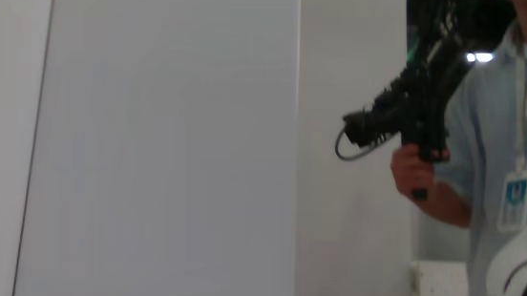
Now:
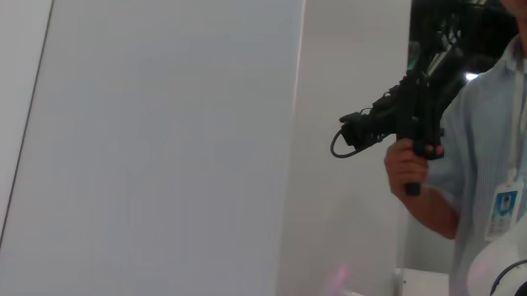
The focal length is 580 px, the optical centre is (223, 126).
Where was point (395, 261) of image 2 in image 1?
[410, 253]
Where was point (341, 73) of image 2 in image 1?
[342, 66]
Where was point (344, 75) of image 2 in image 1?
[345, 69]
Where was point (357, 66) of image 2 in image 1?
[358, 58]
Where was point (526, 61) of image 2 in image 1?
[526, 46]
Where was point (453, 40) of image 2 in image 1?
[451, 26]
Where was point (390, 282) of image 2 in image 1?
[407, 274]
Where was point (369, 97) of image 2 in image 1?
[372, 89]
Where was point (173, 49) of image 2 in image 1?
[174, 59]
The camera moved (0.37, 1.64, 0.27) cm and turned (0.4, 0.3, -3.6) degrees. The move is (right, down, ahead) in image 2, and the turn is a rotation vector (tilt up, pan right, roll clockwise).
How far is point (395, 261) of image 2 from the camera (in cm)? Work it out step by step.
Match in image 1: (410, 253)
Lens distortion: small
Corrected for the turn = (410, 253) rotated by (-0.4, -0.3, 3.6) degrees = (398, 268)
Disparity in y = 268 - 261 = 7 px, too small to triangulate
Depth by eye ≈ 173.2 cm
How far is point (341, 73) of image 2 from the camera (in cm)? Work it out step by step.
Match in image 1: (342, 66)
Lens distortion: small
Corrected for the turn = (342, 66) rotated by (-0.4, -0.3, 3.6) degrees = (342, 78)
Disparity in y = 78 - 73 = 5 px, too small to triangulate
Depth by eye ≈ 184.8 cm
